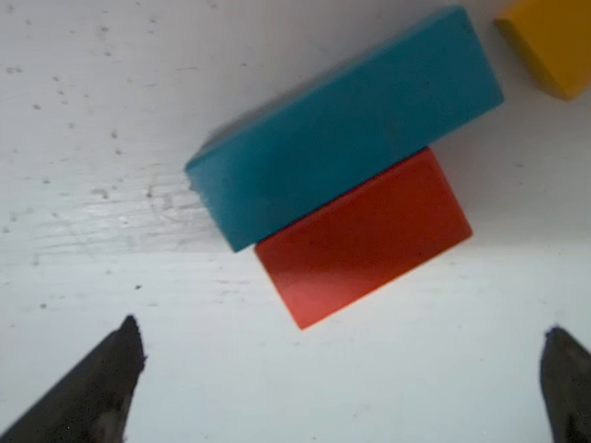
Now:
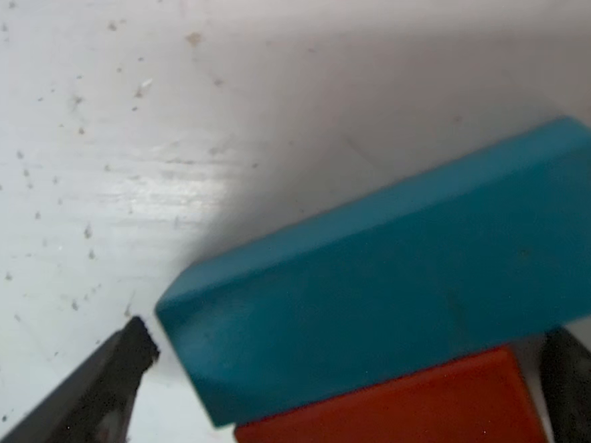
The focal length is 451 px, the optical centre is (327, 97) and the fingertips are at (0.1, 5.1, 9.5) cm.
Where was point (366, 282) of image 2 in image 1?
[329, 120]
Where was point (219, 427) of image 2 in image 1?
[240, 251]
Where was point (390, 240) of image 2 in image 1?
[343, 89]
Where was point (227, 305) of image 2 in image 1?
[238, 156]
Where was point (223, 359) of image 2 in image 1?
[239, 196]
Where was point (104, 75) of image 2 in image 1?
[125, 9]
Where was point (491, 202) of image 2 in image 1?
[404, 54]
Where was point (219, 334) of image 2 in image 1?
[234, 177]
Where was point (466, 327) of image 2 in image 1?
[397, 141]
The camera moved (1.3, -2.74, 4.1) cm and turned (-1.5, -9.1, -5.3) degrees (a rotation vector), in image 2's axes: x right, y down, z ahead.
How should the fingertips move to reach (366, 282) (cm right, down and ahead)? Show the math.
Match in image 1: (329, 120)
Lens distortion: small
With the camera's turn undone = (329, 120) rotated by (1.5, 9.1, 5.3) degrees = (400, 112)
Parallax in y = 112 - 282 = -170 px
Pixels from centre = 112 - 97 = 15 px
Depth = (focal length * move down - pixels from centre * move ahead) / parallax = (451 * (-2.74) - 15 * 4.1) / (-170) = (-1235.74 - 61.5) / (-170) = -1297.24 / (-170) = 7.6 cm
Right of the camera ~ 0.7 cm
Down from the camera ~ 2.9 cm
Offset = (right, down, depth) - fingertips = (0.7, 2.9, 7.6) - (0.1, 5.1, 9.5) = (0.6, -2.2, -1.9) cm
Between the fingers? no
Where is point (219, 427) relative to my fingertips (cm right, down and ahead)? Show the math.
Match in image 1: (240, 251)
Lens distortion: small
With the camera's turn undone = (240, 251) rotated by (1.5, 9.1, 5.3) degrees = (300, 230)
Parallax in y = 230 - 427 = -197 px
Pixels from centre = 230 - 97 = 133 px
Depth = (focal length * move down - pixels from centre * move ahead) / parallax = (451 * (-2.74) - 133 * 4.1) / (-197) = (-1235.74 - 545.3) / (-197) = -1781.04 / (-197) = 9.0 cm
Right of the camera ~ -2.2 cm
Down from the camera ~ 6.2 cm
Offset = (right, down, depth) - fingertips = (-2.2, 6.2, 9.0) - (0.1, 5.1, 9.5) = (-2.3, 1.1, -0.5) cm
Between the fingers? maybe
